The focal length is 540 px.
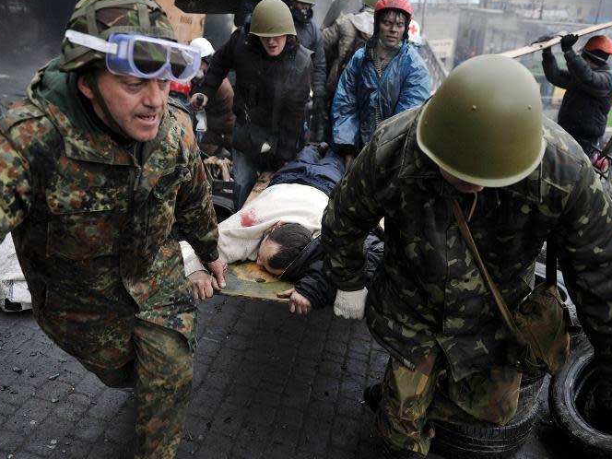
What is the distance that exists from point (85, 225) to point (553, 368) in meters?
2.05

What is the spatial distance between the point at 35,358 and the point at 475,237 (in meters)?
2.88

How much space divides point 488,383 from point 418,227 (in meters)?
0.91

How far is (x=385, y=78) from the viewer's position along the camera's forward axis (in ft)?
14.6

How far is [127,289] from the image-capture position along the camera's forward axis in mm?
2289

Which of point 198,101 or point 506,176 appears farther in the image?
point 198,101

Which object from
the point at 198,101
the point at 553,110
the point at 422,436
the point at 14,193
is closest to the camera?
the point at 14,193

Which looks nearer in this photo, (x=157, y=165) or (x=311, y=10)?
(x=157, y=165)

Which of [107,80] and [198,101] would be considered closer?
[107,80]

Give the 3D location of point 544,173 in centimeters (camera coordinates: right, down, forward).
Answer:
(88, -21, 201)

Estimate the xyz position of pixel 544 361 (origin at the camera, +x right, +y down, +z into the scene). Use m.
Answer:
(1.03, 0.57, 2.35)

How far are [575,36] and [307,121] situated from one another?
2836 millimetres

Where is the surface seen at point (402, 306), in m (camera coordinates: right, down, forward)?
(0.44, 0.36, 2.51)

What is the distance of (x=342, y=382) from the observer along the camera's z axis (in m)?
3.55

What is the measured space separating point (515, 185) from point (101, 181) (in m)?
1.56

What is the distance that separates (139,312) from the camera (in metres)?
2.37

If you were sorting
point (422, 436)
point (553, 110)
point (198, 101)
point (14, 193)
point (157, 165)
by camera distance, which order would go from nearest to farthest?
1. point (14, 193)
2. point (157, 165)
3. point (422, 436)
4. point (198, 101)
5. point (553, 110)

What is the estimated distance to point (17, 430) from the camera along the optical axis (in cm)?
295

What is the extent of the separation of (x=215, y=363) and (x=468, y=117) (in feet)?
8.17

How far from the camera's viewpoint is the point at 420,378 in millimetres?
2522

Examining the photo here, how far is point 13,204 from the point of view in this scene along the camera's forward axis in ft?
5.99

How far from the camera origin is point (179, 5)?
8568 millimetres

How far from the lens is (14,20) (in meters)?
10.1
